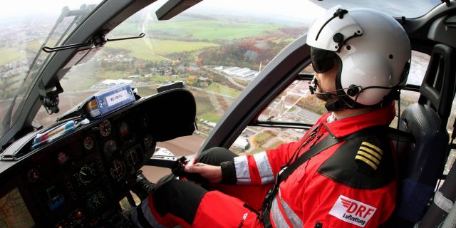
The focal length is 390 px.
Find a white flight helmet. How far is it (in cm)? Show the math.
Location: (361, 53)
Endpoints: (322, 16), (397, 89)
Size in the image = √((397 - 322)² + (89 - 16)²) = 105 px
Actual size ≈ 28.8 cm
Depth = focal length × actual size / size in the image = 390 × 28.8 / 105 = 107.0 cm
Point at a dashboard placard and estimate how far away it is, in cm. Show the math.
Location: (110, 100)
Endpoints: (86, 111), (132, 90)
Size in the image = √((132 - 86)² + (111 - 90)²) = 51 px
Actual size ≈ 17.0 cm
Depth = focal length × actual size / size in the image = 390 × 17.0 / 51 = 130.0 cm
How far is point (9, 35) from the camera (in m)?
1.280
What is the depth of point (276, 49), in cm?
200.5
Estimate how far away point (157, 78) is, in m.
1.926
